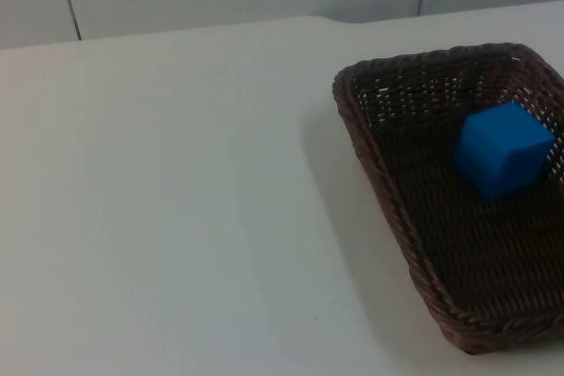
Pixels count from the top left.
Which side of the small blue block at (x=504, y=146) would you tap to send it away from the middle of the picture, left or right?
=> Left.
Where should a robot be, left or right of the basket at (x=500, y=267), to push it away from the side edge of the picture it's nearest?
=> Right.
